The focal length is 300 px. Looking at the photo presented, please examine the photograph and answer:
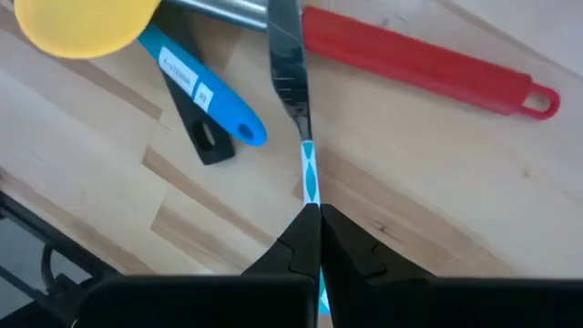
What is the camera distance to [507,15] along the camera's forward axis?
0.463 ft

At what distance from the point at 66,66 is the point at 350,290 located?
0.764 feet

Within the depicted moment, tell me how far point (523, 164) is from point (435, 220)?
0.175 feet

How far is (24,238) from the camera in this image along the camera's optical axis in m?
0.25

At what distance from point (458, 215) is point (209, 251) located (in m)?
0.16

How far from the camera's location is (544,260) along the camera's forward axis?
16.7 cm

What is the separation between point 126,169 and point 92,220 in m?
0.06

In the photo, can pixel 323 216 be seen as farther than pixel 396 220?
No

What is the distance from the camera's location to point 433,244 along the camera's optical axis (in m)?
0.18

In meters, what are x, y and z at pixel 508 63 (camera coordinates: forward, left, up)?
(0.146, -0.108, 0.050)

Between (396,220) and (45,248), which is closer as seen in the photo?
(396,220)

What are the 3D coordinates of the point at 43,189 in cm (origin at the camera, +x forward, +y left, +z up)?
(23.3, 19.7, -2.0)

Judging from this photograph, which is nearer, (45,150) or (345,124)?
(345,124)

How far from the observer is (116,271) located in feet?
0.78

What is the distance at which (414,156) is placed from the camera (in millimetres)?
167

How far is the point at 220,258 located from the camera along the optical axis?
0.21 m

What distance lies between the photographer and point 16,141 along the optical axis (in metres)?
0.23
